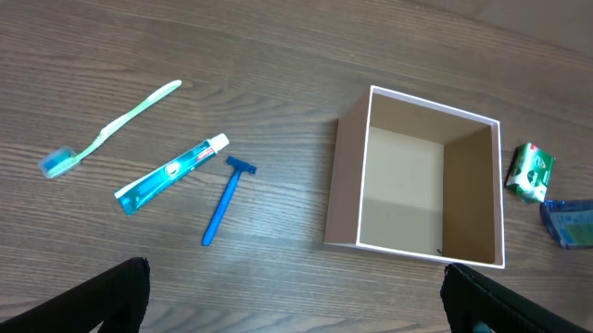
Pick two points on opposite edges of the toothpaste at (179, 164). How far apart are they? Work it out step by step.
True span ≈ 14.6 cm
Edge pixels: (120, 205), (224, 135)
Apparent span = √((224 - 120)² + (205 - 135)²) = 125 px
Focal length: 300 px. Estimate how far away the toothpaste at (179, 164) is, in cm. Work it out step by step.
Distance = focal length · true span / apparent span = 300 · 14.6 / 125 = 35.0 cm
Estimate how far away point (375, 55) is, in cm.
49.5
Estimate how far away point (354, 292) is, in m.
0.396
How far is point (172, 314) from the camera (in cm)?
34.1
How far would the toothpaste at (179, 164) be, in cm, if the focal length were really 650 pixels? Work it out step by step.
Distance = focal length · true span / apparent span = 650 · 14.6 / 125 = 75.9 cm
